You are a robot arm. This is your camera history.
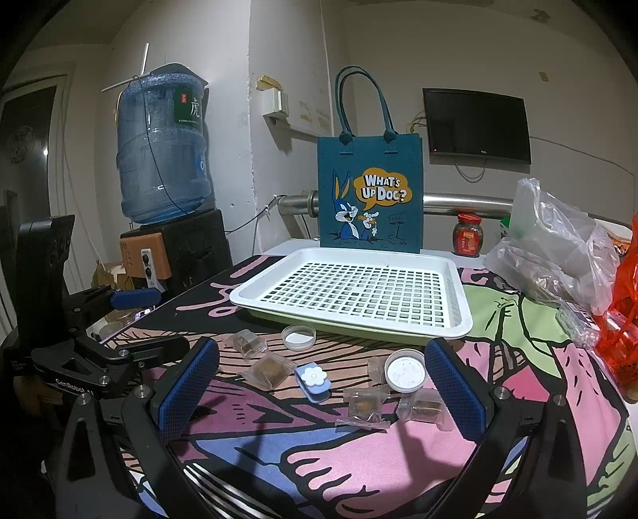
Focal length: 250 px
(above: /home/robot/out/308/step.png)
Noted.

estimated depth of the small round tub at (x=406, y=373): 19.2 cm
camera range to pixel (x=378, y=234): 58.5 cm
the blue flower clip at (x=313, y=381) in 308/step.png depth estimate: 19.5 cm
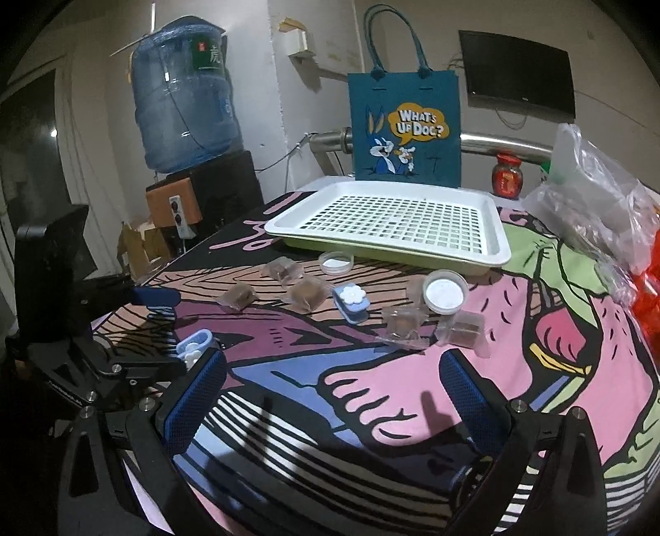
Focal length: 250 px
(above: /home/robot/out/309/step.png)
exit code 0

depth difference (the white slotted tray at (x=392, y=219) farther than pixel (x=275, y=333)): 15.9 cm
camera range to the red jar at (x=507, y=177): 45.2 cm
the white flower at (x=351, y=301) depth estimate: 21.5 cm
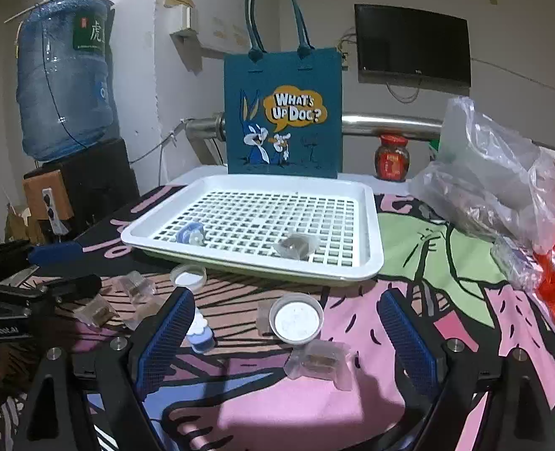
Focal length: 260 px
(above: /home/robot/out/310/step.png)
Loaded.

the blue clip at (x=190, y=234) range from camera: 30.1 cm
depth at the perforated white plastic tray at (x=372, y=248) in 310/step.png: 25.1 cm
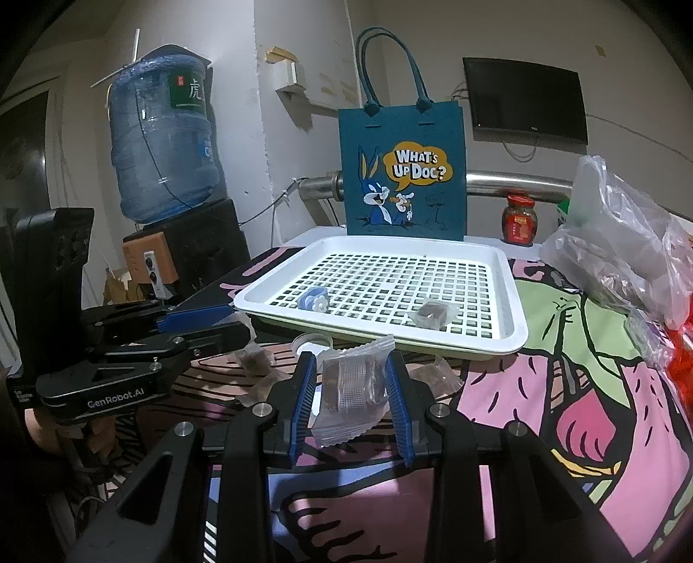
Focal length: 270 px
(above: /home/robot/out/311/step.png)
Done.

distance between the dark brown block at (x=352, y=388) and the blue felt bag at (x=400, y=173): 49.2 cm
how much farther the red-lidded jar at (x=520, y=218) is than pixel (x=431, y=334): 24.4 cm
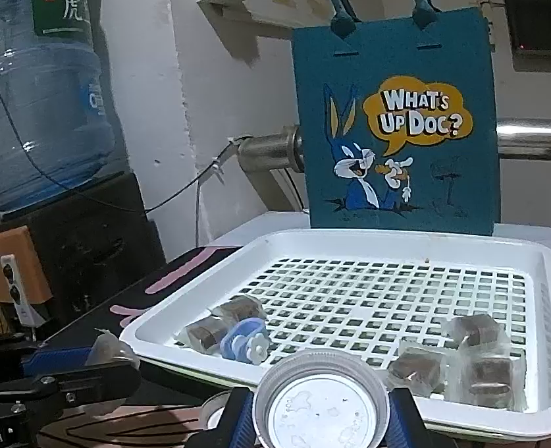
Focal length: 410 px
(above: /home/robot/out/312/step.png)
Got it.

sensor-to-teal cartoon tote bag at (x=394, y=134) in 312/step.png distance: 50.7 cm
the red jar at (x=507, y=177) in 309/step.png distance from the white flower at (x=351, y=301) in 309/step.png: 52.3 cm
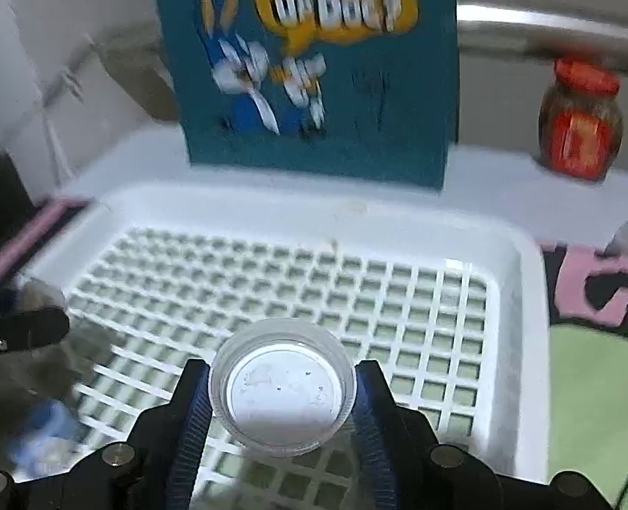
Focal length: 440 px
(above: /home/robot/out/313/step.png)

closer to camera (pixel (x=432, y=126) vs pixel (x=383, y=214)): Pixel (x=383, y=214)
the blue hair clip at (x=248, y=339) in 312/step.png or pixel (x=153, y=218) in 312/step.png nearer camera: The blue hair clip at (x=248, y=339) in 312/step.png
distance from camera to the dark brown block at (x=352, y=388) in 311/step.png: 11.9 cm
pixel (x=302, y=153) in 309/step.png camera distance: 67.0 cm
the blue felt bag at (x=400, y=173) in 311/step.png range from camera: 50.5 cm
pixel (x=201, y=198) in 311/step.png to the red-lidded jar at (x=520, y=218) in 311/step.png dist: 70.3 cm
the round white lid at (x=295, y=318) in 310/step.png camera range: 19.1 cm
